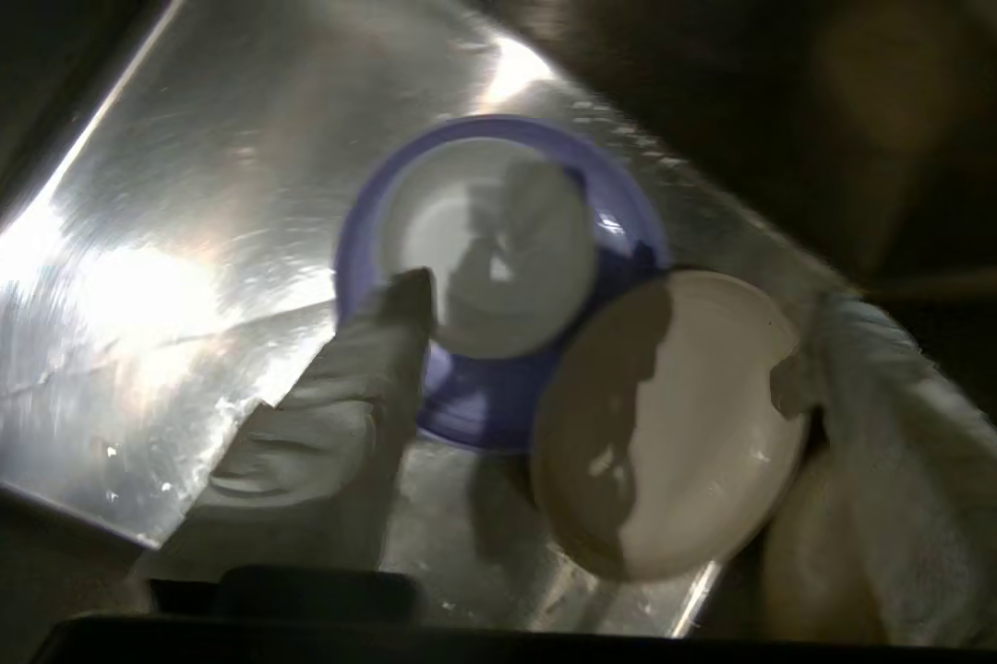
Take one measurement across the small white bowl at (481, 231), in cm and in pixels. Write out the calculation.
Real size ~ 12.1 cm
Edges: (420, 158), (563, 328)
Size in pixels = sqrt((563 - 420)**2 + (328 - 158)**2) = 222 px
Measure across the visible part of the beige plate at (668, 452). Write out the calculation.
Real size ~ 17.8 cm
Edges: (652, 282), (680, 572)
Size in pixels = sqrt((680 - 652)**2 + (572 - 282)**2) = 291 px
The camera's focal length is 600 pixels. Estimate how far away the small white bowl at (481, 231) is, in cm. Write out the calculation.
Distance from the camera = focal length * real size / size in pixels = 600 * 12.1 / 222 = 32.7 cm
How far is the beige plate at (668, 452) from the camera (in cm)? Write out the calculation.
Distance from the camera = focal length * real size / size in pixels = 600 * 17.8 / 291 = 36.7 cm
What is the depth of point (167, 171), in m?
0.305
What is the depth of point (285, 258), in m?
0.324
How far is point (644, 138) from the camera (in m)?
0.370
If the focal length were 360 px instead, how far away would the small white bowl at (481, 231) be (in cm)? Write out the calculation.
Distance from the camera = focal length * real size / size in pixels = 360 * 12.1 / 222 = 19.6 cm
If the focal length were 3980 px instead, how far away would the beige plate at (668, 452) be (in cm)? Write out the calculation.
Distance from the camera = focal length * real size / size in pixels = 3980 * 17.8 / 291 = 243.5 cm
